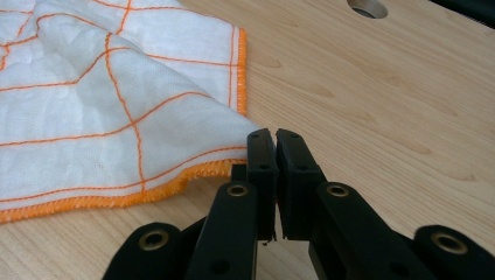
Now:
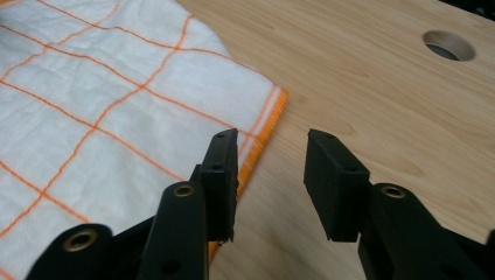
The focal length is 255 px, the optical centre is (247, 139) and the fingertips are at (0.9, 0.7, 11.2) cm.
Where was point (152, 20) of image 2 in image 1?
out of view
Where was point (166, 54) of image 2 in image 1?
[121, 14]
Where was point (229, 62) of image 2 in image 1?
[190, 13]
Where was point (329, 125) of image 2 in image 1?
[261, 60]
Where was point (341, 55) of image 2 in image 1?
[276, 9]
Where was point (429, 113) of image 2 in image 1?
[343, 55]
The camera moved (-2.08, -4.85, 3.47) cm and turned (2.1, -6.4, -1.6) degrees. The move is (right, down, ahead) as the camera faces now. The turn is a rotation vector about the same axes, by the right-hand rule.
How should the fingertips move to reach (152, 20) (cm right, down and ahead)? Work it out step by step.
Match in image 1: out of view, so can't triangulate
Estimated depth: about 23.9 cm
Right of the camera: about -9.0 cm
Down from the camera: about -11.3 cm
Offset = (right, down, depth) - fingertips = (-9.0, -11.3, 23.9) - (0.9, 0.7, 11.2) = (-9.9, -12.0, 12.7) cm
Between the fingers? no
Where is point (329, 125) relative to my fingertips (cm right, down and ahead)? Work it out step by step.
Match in image 1: (261, 60)
Lens distortion: small
Without the rotation = (261, 60) rotated by (-2.1, 6.4, 1.6) degrees = (292, 70)
Disparity in y = 70 - 125 = -55 px
Pixels from centre = 70 - 139 = -69 px
Depth = (focal length * move down - pixels from centre * move ahead) / disparity = (255 * (-4.85) - (-69) * 3.47) / (-55) = (-1236.75 - (-239.43)) / (-55) = -997.32 / (-55) = 18.1 cm
Right of the camera = (x - centre x) * depth / focal length = (329 - 247) * 18.1 / 255 = 5.8 cm
Down from the camera = (y - centre y) * depth / focal length = (125 - 139) * 18.1 / 255 = -1.0 cm
Offset = (right, down, depth) - fingertips = (5.8, -1.0, 18.1) - (0.9, 0.7, 11.2) = (4.9, -1.7, 6.9) cm
Between the fingers? no
